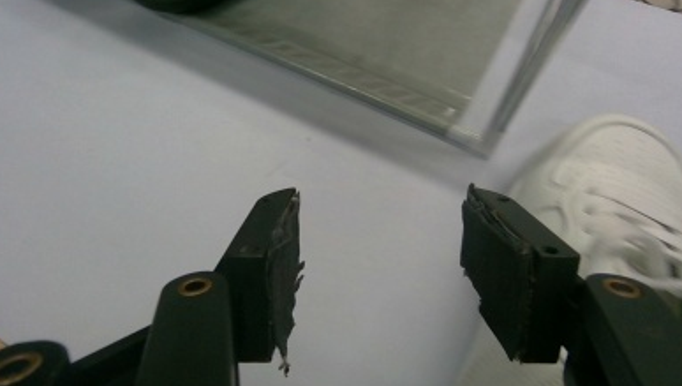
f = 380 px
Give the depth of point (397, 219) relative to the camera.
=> 24.7 cm
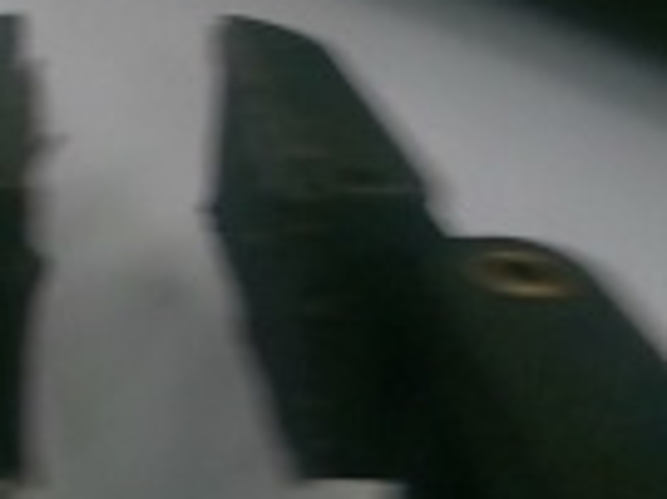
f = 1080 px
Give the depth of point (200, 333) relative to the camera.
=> 11.9 cm
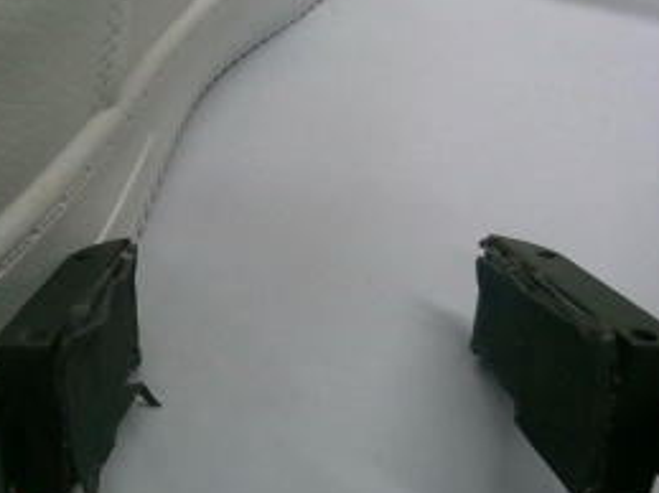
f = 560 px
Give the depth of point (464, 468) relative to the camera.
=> 9.8 cm
